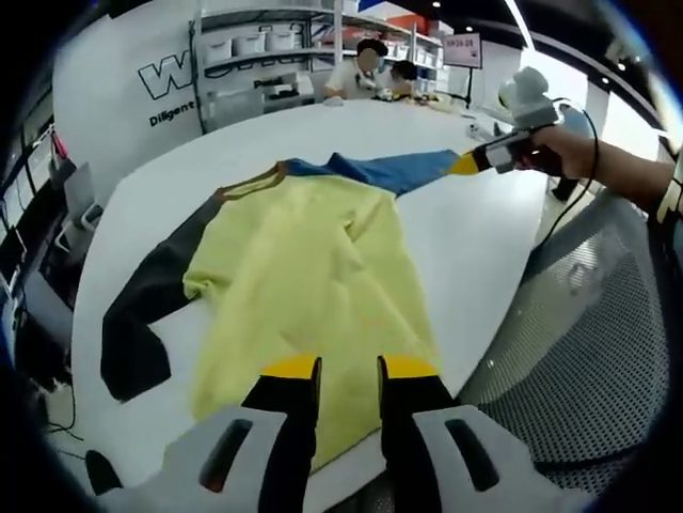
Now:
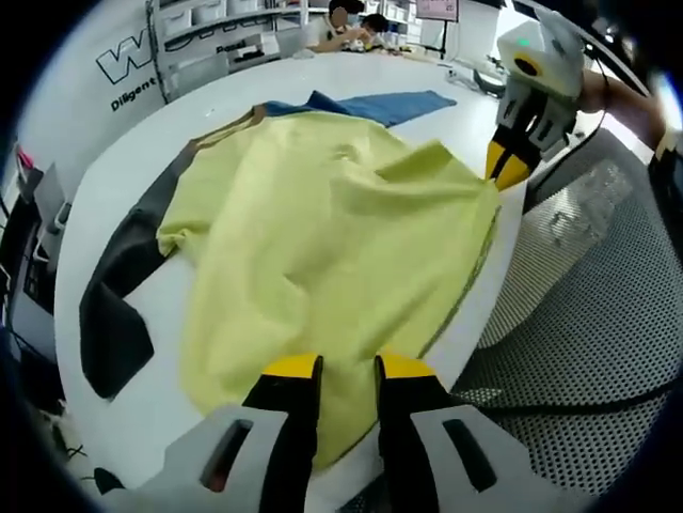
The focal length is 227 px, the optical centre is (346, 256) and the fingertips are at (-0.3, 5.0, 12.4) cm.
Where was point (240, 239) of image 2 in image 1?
[253, 302]
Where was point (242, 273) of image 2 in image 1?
[252, 331]
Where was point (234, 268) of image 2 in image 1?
[245, 326]
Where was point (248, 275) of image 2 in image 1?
[256, 333]
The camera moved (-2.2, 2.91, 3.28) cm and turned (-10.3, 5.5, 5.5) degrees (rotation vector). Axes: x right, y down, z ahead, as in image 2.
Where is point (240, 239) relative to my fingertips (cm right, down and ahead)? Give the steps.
Match in image 1: (253, 302)
Lens distortion: too large to triangulate
Depth by eye ≈ 15.4 cm
Right of the camera ≈ -7.8 cm
Down from the camera ≈ -1.2 cm
From the fingertips = (right, down, depth) - fingertips = (-7.8, -1.2, 15.4) - (-0.3, 5.0, 12.4) = (-7.5, -6.2, 3.0) cm
Would closing now pinch that exact spot? no
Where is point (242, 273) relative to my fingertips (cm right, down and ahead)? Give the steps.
Match in image 1: (252, 331)
Lens distortion: too large to triangulate
Depth by eye ≈ 14.0 cm
Right of the camera ≈ -6.9 cm
Down from the camera ≈ 1.1 cm
From the fingertips = (right, down, depth) - fingertips = (-6.9, 1.1, 14.0) - (-0.3, 5.0, 12.4) = (-6.6, -3.9, 1.6) cm
Would closing now pinch that exact spot? no
